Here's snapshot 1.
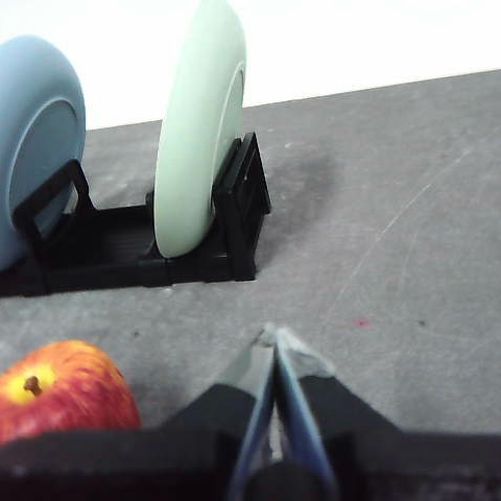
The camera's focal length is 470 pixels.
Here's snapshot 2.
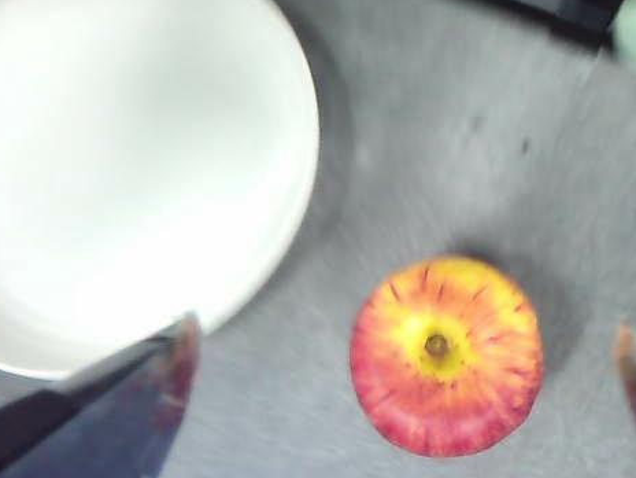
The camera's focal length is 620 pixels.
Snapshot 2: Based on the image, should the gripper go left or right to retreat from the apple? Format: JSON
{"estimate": "left"}

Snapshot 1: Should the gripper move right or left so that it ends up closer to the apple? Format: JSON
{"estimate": "left"}

